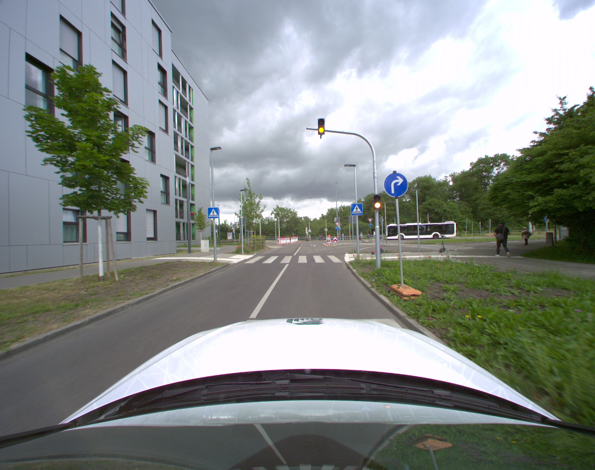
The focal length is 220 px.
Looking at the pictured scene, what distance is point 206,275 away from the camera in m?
8.53

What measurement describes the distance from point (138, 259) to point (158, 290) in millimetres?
9246

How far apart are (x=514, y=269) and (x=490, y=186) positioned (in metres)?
8.54

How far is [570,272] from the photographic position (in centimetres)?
634

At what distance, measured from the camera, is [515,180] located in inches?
381

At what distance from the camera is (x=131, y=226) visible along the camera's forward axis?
14017mm

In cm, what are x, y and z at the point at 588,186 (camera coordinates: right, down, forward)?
(953, -154, 739)

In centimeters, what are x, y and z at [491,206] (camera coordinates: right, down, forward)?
(1195, -170, 1400)

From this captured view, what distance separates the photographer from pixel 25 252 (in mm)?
8936

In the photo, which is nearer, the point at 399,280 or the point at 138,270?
the point at 399,280

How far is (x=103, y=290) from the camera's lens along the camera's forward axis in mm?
5833

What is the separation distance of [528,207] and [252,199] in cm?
1972

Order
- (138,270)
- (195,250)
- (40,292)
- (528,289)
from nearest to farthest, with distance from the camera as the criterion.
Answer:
(528,289) < (40,292) < (138,270) < (195,250)

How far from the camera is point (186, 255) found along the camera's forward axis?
52.7 ft

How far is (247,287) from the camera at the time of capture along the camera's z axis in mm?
6644

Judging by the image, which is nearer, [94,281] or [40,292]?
[40,292]

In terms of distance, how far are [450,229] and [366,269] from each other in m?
39.5

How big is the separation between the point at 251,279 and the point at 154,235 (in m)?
12.3

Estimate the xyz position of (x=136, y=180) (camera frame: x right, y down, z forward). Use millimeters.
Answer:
(-5413, -1710, 7294)

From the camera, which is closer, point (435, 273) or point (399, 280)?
point (399, 280)

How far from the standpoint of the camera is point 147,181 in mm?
7405

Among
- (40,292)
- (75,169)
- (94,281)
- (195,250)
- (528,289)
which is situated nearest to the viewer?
(528,289)

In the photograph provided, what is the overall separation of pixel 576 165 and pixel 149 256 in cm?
2168
